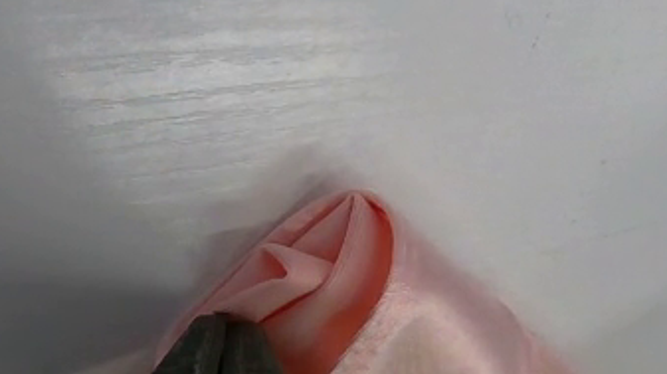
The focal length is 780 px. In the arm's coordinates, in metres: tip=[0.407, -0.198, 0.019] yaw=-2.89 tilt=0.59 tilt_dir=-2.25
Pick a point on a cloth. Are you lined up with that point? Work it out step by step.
Cloth: pixel (398, 345)
Going straight down, the gripper lands at: (216, 318)
Offset right in the picture ≈ 0.028 m
Offset up in the picture ≈ -0.001 m
Picture right, in the arm's axes = (cos(yaw), sin(yaw)) = (cos(-2.89), sin(-2.89)) = (-0.969, -0.249)
Picture up, in the arm's axes = (-sin(yaw), cos(yaw)) = (0.249, -0.969)
Move = offset right × picture right + offset up × picture up = 0.028 × (-0.969, -0.249) + (-0.001) × (0.249, -0.969) = (-0.027, -0.006) m
Target = tip + move = (0.407, -0.198) + (-0.027, -0.006) = (0.380, -0.204) m
Length of the move = √((-0.027)² + (-0.006)²) = 0.028 m
Lined up (within 0.02 m)? 0.028 ≥ 0.02, so no
